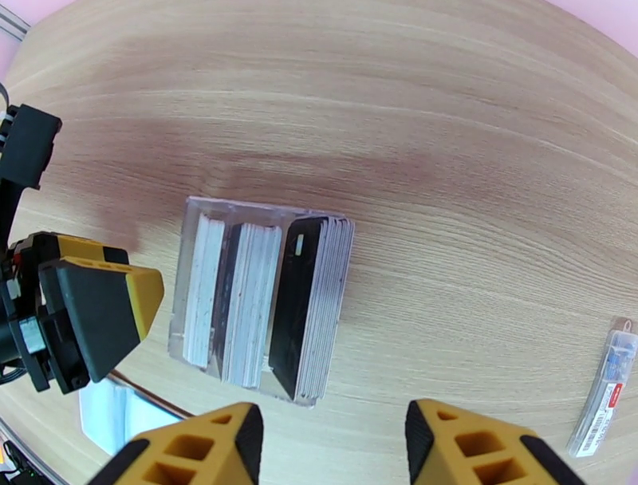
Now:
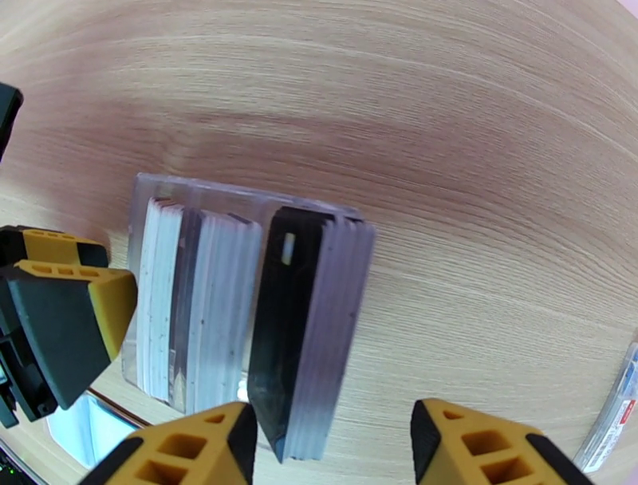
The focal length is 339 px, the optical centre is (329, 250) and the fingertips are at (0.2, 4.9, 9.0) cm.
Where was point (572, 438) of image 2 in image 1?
[561, 422]
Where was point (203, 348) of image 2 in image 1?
[239, 317]
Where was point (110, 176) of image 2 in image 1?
[157, 202]
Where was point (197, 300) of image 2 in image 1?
[236, 281]
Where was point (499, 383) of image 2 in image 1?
[480, 364]
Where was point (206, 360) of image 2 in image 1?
[240, 325]
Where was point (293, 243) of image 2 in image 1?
[302, 240]
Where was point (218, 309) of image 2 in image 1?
[251, 286]
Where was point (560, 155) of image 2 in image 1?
[519, 170]
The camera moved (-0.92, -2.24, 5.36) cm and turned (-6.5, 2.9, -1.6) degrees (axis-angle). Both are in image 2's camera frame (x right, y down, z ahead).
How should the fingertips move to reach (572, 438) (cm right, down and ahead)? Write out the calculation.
In image 1: (561, 422)
Lens distortion: too large to triangulate
Estimated depth ≈ 18.3 cm
Right of the camera ≈ 20.4 cm
Down from the camera ≈ 15.7 cm
Offset = (right, down, depth) - fingertips = (20.4, 15.7, 18.3) - (0.2, 4.9, 9.0) = (20.2, 10.8, 9.3) cm
If I closed now, would that point be between the fingertips? no
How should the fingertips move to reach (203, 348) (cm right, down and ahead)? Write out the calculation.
In image 1: (239, 317)
Lens distortion: too large to triangulate
Estimated depth ≈ 11.1 cm
Right of the camera ≈ -4.5 cm
Down from the camera ≈ 3.5 cm
Offset = (right, down, depth) - fingertips = (-4.5, 3.5, 11.1) - (0.2, 4.9, 9.0) = (-4.7, -1.4, 2.1) cm
If I closed now, would that point be between the fingertips? no
